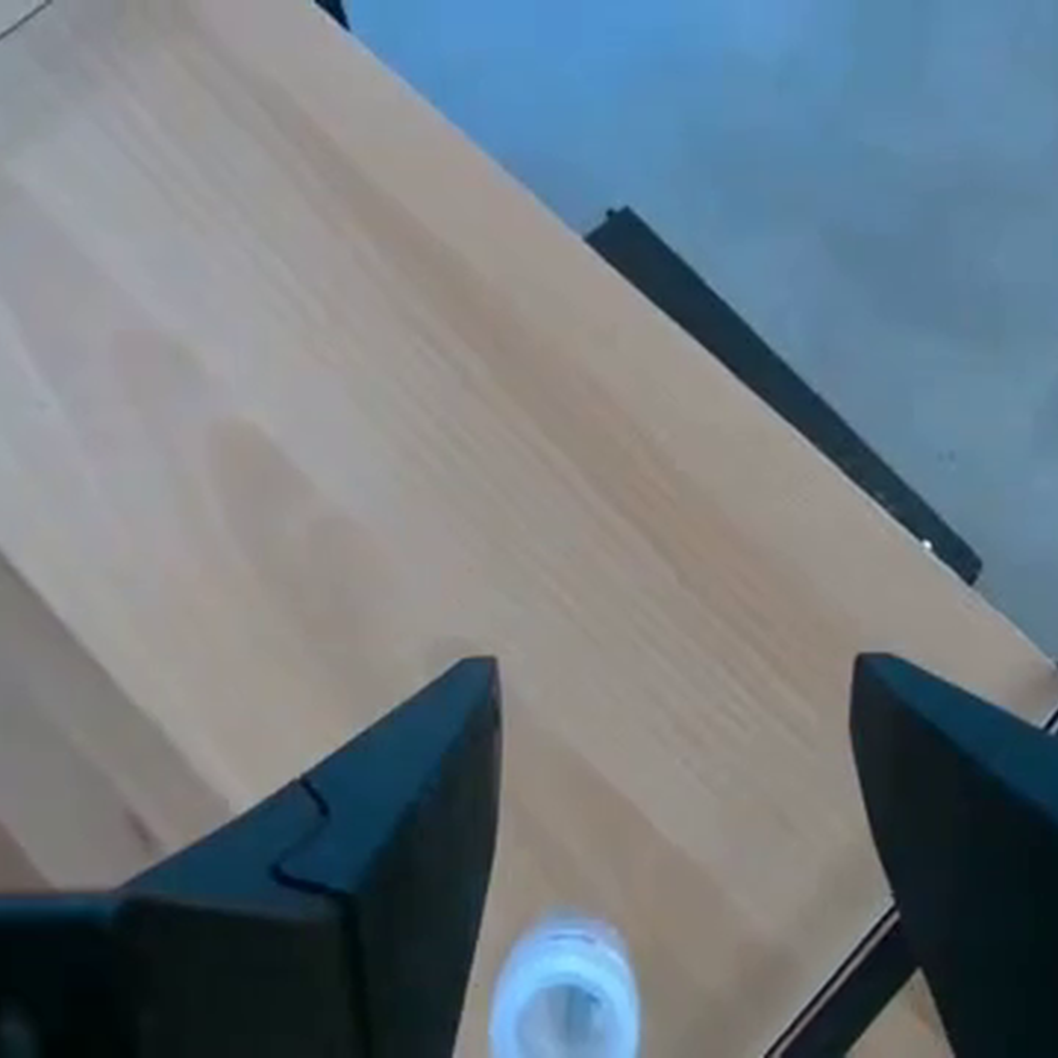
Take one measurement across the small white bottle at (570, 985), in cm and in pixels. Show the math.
Physical size ≈ 2.9 cm
Edges: (498, 985), (636, 985)
Size in the image = 636 − 498 = 138 px
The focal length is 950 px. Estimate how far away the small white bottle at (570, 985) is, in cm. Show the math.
Distance from the camera = focal length × physical size / size in the image = 950 × 2.9 / 138 = 20.0 cm
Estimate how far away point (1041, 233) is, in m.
1.403
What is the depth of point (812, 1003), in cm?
25.4
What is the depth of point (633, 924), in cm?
26.0
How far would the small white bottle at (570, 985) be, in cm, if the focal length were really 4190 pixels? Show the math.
Distance from the camera = focal length × physical size / size in the image = 4190 × 2.9 / 138 = 88.1 cm
